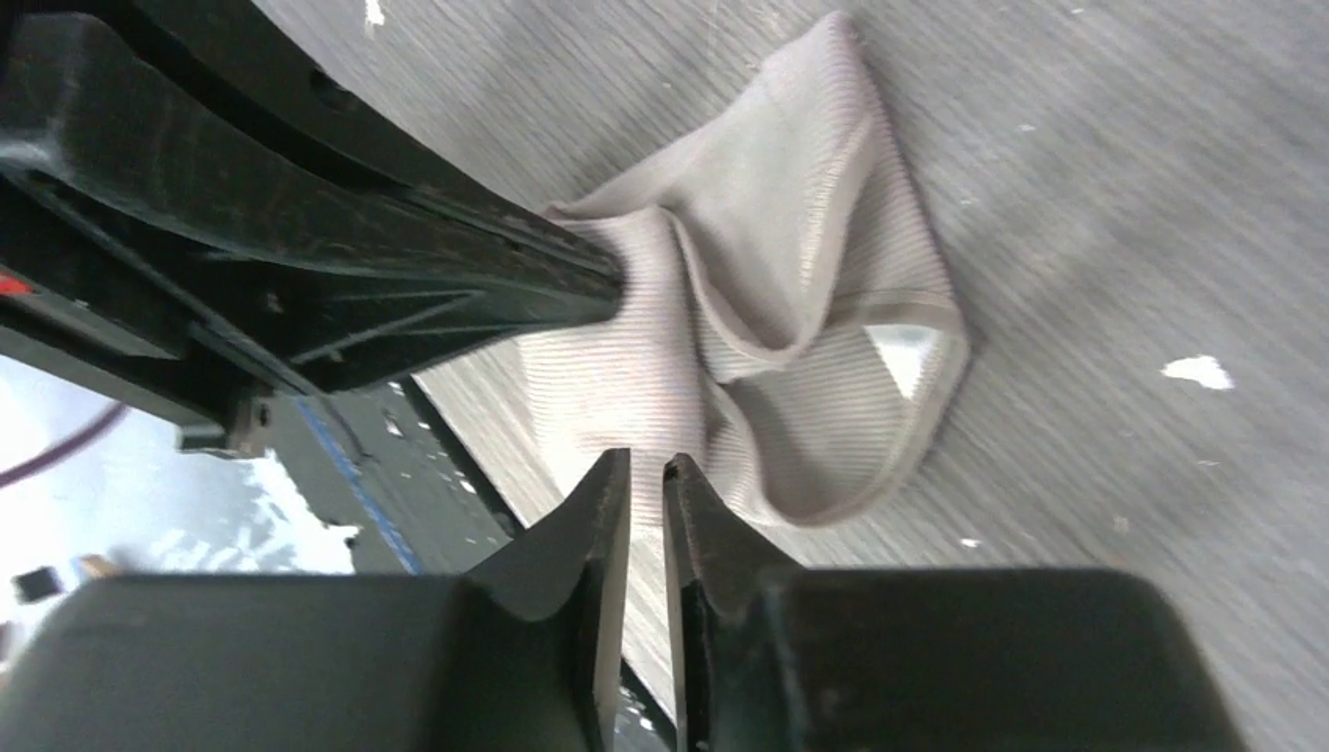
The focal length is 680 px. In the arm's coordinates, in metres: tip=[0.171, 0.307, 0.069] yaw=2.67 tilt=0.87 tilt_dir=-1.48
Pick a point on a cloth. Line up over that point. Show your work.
Cloth: pixel (773, 364)
Spot straight below the gripper: (738, 423)
Gap right in the image ≈ 0.016 m
Gap up in the image ≈ 0.019 m
Image right, in the arm's axes = (cos(yaw), sin(yaw)) = (cos(2.67), sin(2.67)) = (-0.891, 0.454)
Image up, in the arm's axes = (-sin(yaw), cos(yaw)) = (-0.454, -0.891)
Move = gap right × image right + gap up × image up = 0.016 × (-0.891, 0.454) + 0.019 × (-0.454, -0.891) = (-0.023, -0.010) m
Goal = tip + move = (0.171, 0.307) + (-0.023, -0.010) = (0.148, 0.297) m
Distance to move = √((-0.023)² + (-0.010)²) = 0.025 m
Lined up before moving (within 0.02 m)? 0.025 ≥ 0.02, so no
